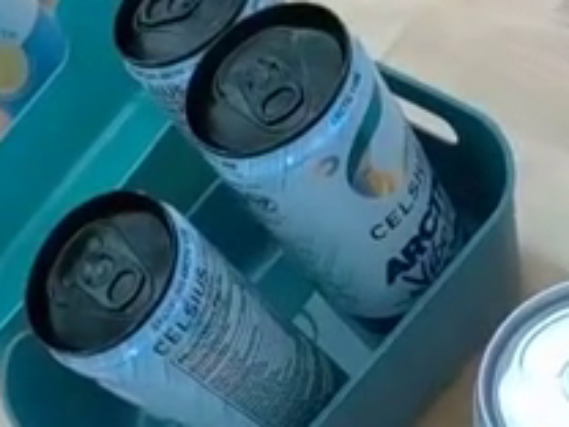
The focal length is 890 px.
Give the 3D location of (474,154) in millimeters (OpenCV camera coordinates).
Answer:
(70, -21, 344)

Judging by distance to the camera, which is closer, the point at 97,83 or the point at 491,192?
the point at 491,192

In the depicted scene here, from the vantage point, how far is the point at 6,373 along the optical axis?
363 mm

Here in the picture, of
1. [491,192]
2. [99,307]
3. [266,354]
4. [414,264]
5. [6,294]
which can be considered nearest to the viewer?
[99,307]

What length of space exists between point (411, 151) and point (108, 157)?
0.277 meters

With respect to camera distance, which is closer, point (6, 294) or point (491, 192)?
point (491, 192)

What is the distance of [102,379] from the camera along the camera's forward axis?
0.257 m

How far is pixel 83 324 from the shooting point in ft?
0.830

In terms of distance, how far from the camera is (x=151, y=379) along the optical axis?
257 mm

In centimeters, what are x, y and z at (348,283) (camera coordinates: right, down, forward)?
(2.2, 2.5, 31.0)

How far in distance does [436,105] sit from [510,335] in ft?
0.432

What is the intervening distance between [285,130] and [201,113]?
0.032 metres

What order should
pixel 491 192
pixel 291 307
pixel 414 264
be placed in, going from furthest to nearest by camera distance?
pixel 291 307, pixel 491 192, pixel 414 264

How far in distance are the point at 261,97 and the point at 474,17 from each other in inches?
9.04

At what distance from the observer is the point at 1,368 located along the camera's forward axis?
1.199 feet

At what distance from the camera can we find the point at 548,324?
229 mm

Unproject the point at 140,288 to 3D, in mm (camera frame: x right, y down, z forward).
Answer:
(-41, 22, 250)

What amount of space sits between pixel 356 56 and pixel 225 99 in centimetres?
4.1

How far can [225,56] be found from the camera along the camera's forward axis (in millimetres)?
281

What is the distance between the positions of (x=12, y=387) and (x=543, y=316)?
8.97 inches

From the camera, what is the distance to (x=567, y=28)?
17.08 inches

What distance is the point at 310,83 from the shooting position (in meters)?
0.260

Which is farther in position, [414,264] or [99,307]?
[414,264]
